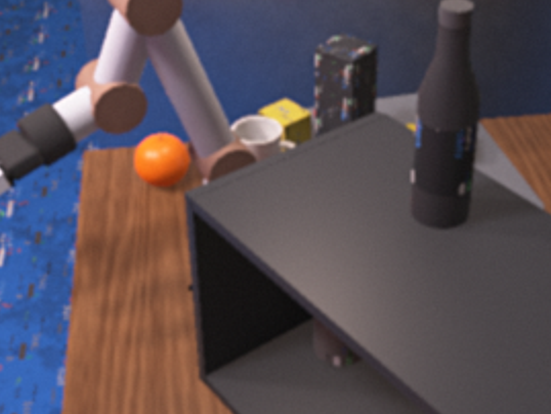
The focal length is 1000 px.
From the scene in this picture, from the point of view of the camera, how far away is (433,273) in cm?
94.5

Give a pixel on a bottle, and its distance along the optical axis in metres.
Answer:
(447,123), 0.927 metres

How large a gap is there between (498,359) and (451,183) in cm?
18.9

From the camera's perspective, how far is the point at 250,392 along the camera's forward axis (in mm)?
1180

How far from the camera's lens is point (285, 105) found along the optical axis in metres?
1.629

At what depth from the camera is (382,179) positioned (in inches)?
42.18

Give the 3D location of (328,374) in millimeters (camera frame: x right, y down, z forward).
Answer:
(63, 195, 1200)

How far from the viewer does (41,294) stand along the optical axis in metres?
2.587

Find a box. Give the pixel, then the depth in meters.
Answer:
(345, 83), 1.477 meters

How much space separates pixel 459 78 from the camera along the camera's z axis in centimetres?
90.9

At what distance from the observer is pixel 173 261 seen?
1.396m

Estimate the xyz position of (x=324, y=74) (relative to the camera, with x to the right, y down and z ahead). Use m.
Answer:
(0.074, -0.199, 1.496)

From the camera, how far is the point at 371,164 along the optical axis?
109.4 centimetres
